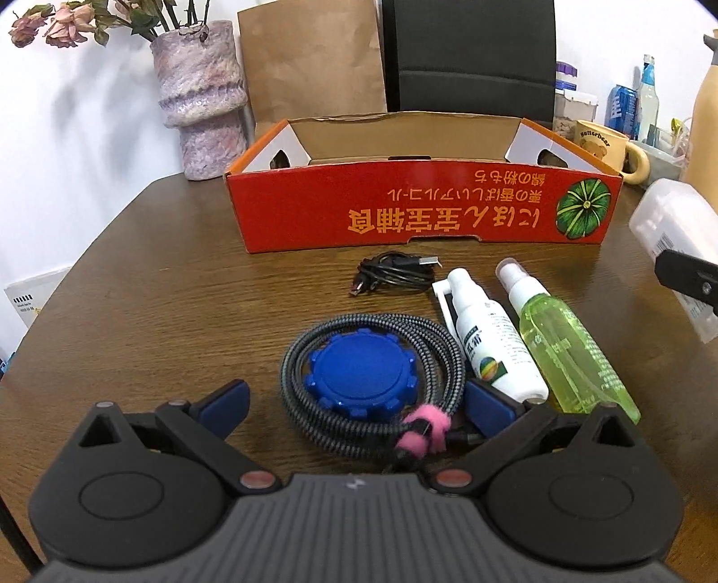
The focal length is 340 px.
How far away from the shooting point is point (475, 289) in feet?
0.585

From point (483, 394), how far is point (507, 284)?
0.095 metres

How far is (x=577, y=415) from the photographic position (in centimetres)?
8.2

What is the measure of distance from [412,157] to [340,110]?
0.419ft

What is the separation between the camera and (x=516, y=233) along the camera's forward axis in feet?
0.820

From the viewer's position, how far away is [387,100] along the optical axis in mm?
452

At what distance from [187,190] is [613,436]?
0.514m

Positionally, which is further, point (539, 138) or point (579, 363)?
point (539, 138)

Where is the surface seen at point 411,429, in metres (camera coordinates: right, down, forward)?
(0.021, 0.050, 0.119)

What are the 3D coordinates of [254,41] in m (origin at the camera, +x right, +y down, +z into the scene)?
(-0.154, -0.386, 0.374)

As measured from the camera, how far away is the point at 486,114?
16.17 inches

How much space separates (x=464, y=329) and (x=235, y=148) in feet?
1.445

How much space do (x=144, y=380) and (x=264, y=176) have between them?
15.9 centimetres

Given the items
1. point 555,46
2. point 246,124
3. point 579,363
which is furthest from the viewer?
point 246,124

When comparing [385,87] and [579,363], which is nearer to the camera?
[579,363]

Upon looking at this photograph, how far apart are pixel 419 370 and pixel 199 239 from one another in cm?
25.3

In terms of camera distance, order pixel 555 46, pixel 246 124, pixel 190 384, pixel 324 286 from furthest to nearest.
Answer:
pixel 246 124 > pixel 555 46 > pixel 324 286 > pixel 190 384

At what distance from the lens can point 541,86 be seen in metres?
0.375

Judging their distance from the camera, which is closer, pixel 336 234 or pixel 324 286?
pixel 324 286

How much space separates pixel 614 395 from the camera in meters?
0.108

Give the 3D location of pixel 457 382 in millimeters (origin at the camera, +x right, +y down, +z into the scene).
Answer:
(43, 36, 135)

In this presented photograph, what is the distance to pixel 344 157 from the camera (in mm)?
426

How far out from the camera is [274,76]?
404 mm
